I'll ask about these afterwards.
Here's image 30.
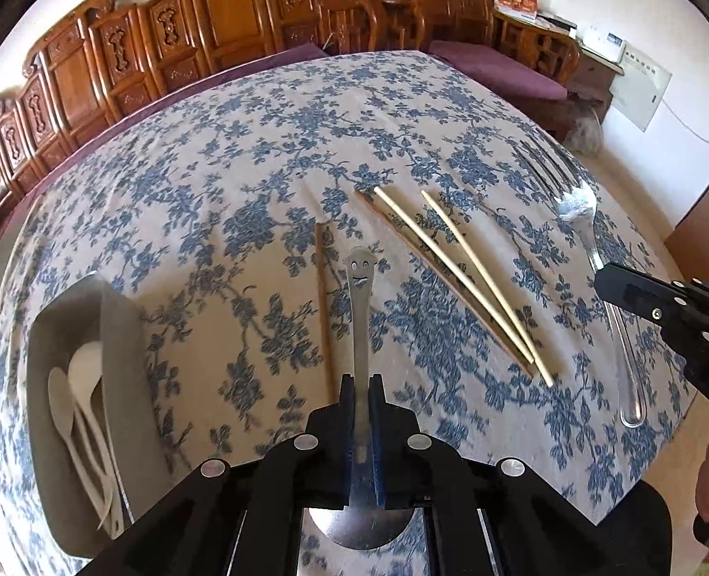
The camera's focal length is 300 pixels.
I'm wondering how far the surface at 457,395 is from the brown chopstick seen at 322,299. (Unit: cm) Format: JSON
{"answer_cm": 11}

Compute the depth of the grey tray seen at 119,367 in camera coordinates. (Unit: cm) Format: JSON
{"answer_cm": 15}

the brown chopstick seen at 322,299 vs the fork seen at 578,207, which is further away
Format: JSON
{"answer": "brown chopstick"}

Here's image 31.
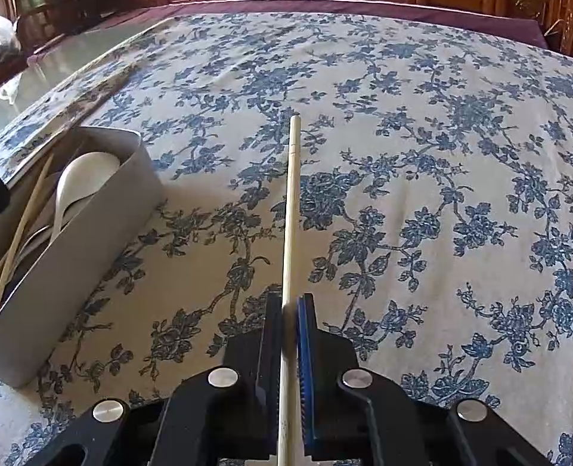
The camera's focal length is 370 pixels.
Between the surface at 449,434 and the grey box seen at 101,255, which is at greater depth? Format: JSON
{"answer": "grey box seen at 101,255"}

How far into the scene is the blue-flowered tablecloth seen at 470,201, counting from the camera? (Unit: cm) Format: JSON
{"answer_cm": 24}

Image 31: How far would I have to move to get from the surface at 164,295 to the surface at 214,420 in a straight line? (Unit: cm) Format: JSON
{"answer_cm": 17}

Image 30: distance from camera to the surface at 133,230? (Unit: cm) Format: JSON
{"answer_cm": 26}

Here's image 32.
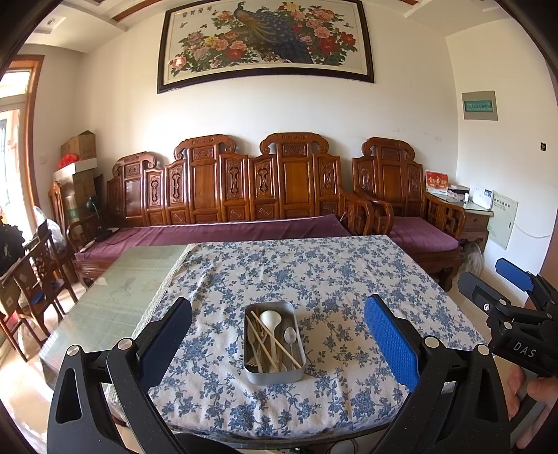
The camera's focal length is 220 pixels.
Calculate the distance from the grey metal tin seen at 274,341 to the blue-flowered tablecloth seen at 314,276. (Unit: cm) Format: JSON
{"answer_cm": 32}

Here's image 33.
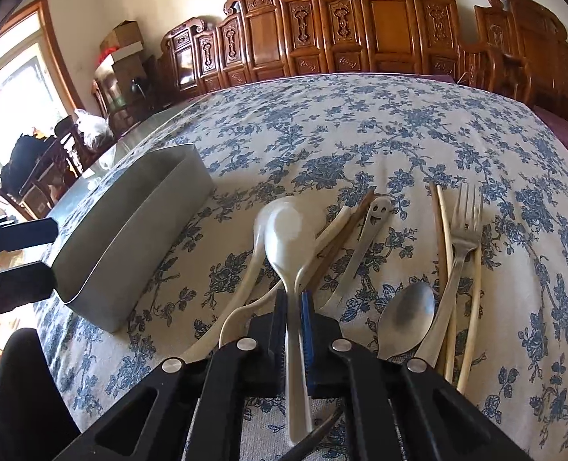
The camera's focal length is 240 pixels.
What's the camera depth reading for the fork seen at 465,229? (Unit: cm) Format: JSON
{"answer_cm": 14}

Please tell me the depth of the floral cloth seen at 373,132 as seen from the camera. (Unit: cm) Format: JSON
{"answer_cm": 27}

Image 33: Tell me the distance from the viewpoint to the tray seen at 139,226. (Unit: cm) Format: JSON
{"answer_cm": 18}

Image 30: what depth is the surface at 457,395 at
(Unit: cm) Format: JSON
{"answer_cm": 17}

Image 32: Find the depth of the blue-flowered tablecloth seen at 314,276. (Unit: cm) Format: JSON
{"answer_cm": 73}

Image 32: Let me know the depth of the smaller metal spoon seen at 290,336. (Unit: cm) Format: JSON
{"answer_cm": 48}

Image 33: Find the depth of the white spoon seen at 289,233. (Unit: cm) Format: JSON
{"answer_cm": 13}

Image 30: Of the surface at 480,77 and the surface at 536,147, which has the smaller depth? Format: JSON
{"answer": "surface at 536,147"}

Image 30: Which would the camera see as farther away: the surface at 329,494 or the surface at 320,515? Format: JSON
{"answer": "surface at 320,515"}

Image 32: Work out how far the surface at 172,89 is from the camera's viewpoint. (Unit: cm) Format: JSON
{"answer_cm": 131}

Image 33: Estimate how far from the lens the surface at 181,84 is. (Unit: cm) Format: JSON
{"answer_cm": 151}

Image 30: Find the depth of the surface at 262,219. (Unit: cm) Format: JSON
{"answer_cm": 25}

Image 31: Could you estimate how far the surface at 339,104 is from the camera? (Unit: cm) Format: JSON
{"answer_cm": 35}

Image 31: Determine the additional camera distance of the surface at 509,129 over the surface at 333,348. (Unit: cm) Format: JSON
{"answer_cm": 20}

